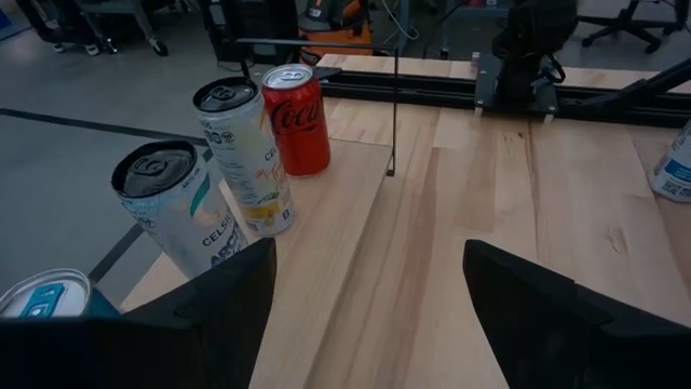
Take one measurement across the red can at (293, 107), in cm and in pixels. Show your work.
Actual size ≈ 12.4 cm
Endpoints: (287, 65), (304, 174)
Size in pixels = √((304 − 287)² + (174 − 65)²) = 110 px
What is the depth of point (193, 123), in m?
2.330
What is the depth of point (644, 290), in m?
0.346
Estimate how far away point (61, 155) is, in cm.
221.6
